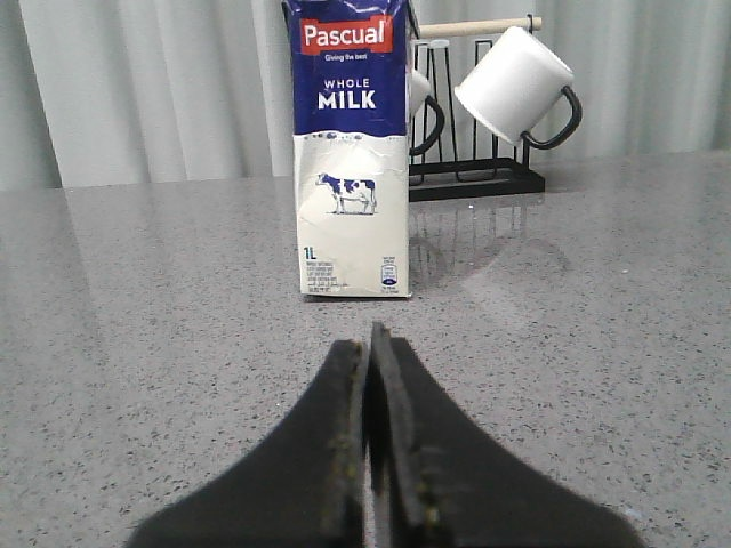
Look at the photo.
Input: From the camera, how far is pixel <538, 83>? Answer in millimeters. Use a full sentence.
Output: The depth of pixel <538, 83> is 547 millimetres.
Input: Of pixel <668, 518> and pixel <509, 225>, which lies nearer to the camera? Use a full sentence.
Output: In the depth comparison of pixel <668, 518> and pixel <509, 225>, the closer one is pixel <668, 518>.
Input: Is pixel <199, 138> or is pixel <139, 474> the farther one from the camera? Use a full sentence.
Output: Checking pixel <199, 138> against pixel <139, 474>, the farther from the camera turns out to be pixel <199, 138>.
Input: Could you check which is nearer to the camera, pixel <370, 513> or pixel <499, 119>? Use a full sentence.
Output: When pixel <370, 513> and pixel <499, 119> are compared by distance to the camera, the closer is pixel <370, 513>.
